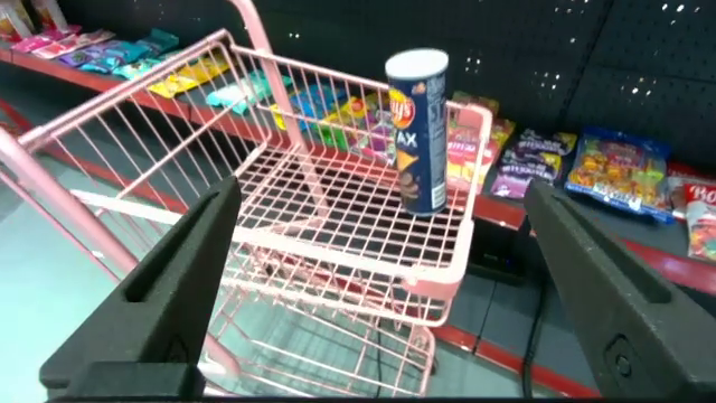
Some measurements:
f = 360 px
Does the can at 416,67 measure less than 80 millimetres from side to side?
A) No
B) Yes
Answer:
B
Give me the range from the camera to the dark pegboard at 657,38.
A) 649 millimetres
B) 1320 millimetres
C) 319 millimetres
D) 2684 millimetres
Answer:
A
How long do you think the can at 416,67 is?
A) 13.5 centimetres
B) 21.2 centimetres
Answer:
B
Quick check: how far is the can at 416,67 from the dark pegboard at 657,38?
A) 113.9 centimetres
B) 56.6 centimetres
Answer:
B
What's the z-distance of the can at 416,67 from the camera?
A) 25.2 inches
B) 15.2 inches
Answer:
B
